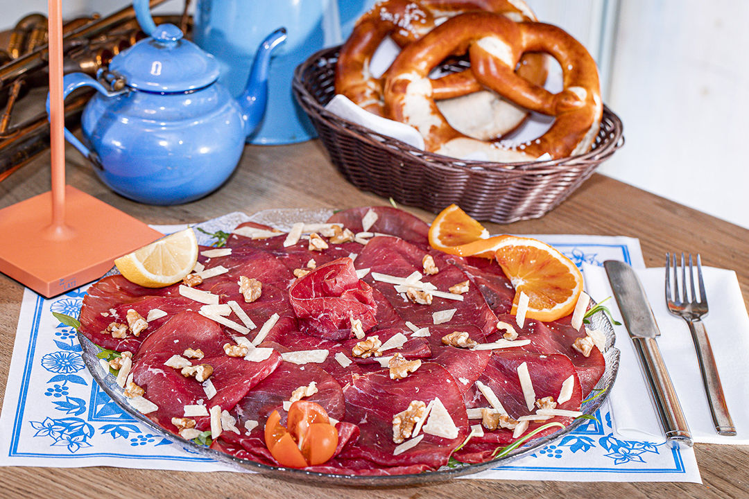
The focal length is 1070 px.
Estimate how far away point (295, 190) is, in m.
0.874
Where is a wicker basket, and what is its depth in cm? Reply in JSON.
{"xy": [441, 170], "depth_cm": 77.9}
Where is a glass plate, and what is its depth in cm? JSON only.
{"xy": [344, 479], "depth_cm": 56.3}
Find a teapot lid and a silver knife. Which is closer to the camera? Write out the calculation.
Teapot lid: at (166, 63), depth ≈ 76.4 cm
Silver knife: at (648, 351), depth ≈ 68.4 cm
Depths: 68.4 < 76.4
Closer to the camera: silver knife
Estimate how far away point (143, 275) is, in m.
0.681
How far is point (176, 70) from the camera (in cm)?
76.5
